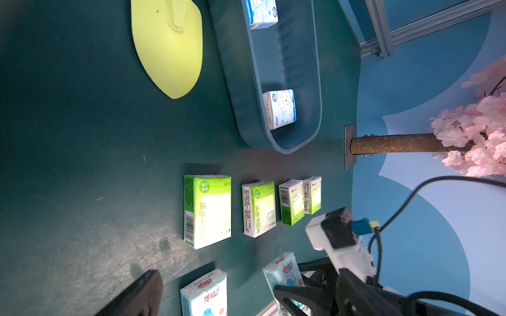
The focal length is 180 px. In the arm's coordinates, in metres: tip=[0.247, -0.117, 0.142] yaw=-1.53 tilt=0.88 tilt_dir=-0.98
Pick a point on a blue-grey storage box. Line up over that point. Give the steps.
Blue-grey storage box: pixel (315, 68)
Where the gripper would land: (159, 215)
Error right in the image ~ 0.214 m
Error up in the image ~ 0.190 m
Image right, in the arm's axes = (cos(yaw), sin(yaw)) = (cos(-1.53), sin(-1.53)) = (0.041, -0.999)
Image up, in the arm's axes = (-sin(yaw), cos(yaw)) = (0.999, 0.041)
Move = error right * image right + error up * image up = 0.214 * (0.041, -0.999) + 0.190 * (0.999, 0.041) = (0.199, -0.206) m
New position = tip + move = (0.247, -0.117) + (0.199, -0.206) = (0.446, -0.323) m
Length of the move = sqrt(0.199**2 + (-0.206)**2) = 0.286 m
Lined up before the move (within 0.02 m)? 0.286 >= 0.02, so no
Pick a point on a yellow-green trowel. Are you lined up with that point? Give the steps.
Yellow-green trowel: pixel (169, 47)
Where the gripper would land: (159, 215)
Error right in the image ~ 0.011 m
Error up in the image ~ 0.162 m
Image right, in the arm's axes = (cos(yaw), sin(yaw)) = (cos(-1.53), sin(-1.53)) = (0.041, -0.999)
Image up, in the arm's axes = (-sin(yaw), cos(yaw)) = (0.999, 0.041)
Move = error right * image right + error up * image up = 0.011 * (0.041, -0.999) + 0.162 * (0.999, 0.041) = (0.162, -0.004) m
New position = tip + move = (0.247, -0.117) + (0.162, -0.004) = (0.409, -0.121) m
Length of the move = sqrt(0.162**2 + (-0.004)**2) = 0.162 m
Lined up (within 0.02 m)? 0.162 >= 0.02, so no
